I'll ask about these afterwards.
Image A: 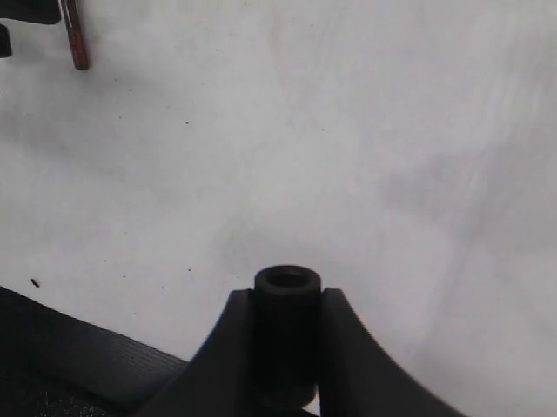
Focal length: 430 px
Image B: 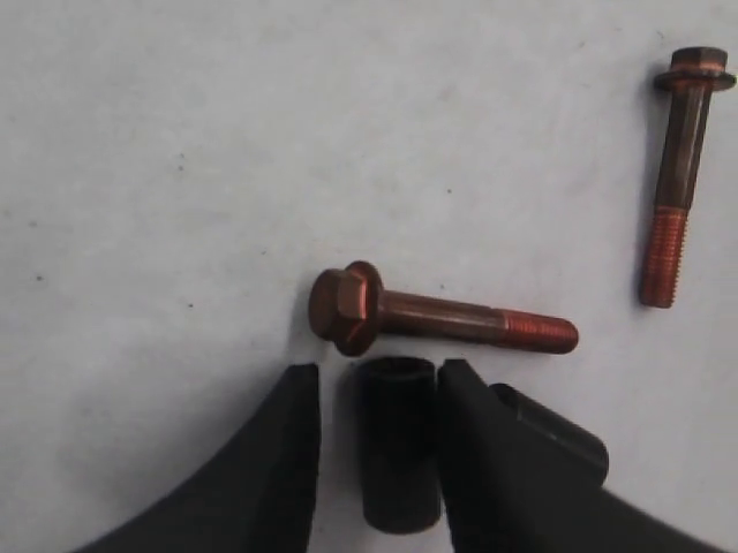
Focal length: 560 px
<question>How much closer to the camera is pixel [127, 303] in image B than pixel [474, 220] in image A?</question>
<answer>17.4 centimeters</answer>
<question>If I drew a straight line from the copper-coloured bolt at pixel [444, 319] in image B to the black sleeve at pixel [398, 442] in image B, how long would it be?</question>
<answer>2.9 centimeters</answer>
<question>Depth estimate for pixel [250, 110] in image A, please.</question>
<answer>30.9 centimeters</answer>
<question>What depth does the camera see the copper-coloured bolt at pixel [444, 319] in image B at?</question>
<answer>12.9 centimeters</answer>
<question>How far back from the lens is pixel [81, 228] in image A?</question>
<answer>32.5 centimeters</answer>
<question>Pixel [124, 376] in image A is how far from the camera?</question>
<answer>31.7 centimeters</answer>
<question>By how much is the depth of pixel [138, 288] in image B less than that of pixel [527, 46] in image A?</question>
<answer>17.2 centimeters</answer>
